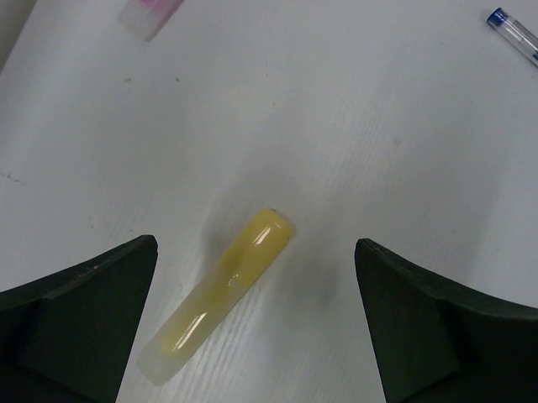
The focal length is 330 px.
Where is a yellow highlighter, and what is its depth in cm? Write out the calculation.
Pixel: (223, 297)
Edge pixels: (146, 378), (282, 216)
Apparent span = sqrt((282 - 146)^2 + (378 - 216)^2) = 212 px
Physical span: about 12.5 cm
Depth = focal length * physical span / apparent span = 330 * 12.5 / 212 = 19.5 cm
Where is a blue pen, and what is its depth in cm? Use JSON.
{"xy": [514, 32], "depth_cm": 19.0}
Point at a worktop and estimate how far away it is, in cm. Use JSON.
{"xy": [378, 126], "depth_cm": 19.3}
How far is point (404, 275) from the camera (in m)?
0.10
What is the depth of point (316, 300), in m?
0.19
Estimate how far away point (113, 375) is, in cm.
11.1
